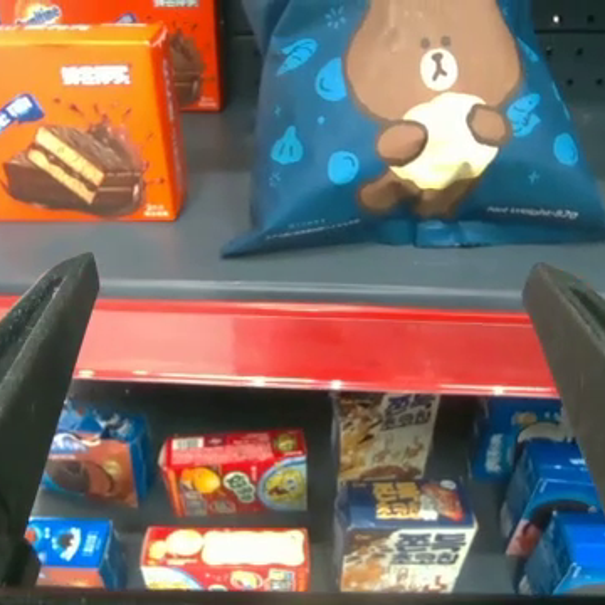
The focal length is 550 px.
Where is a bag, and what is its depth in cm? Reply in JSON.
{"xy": [419, 152], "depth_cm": 25.6}
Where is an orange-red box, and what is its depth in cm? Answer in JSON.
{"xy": [194, 557], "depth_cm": 50.5}
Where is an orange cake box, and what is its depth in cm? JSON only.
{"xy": [15, 126], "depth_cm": 29.0}
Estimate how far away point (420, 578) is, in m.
0.502
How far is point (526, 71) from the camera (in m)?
0.259
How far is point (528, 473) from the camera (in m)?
0.545
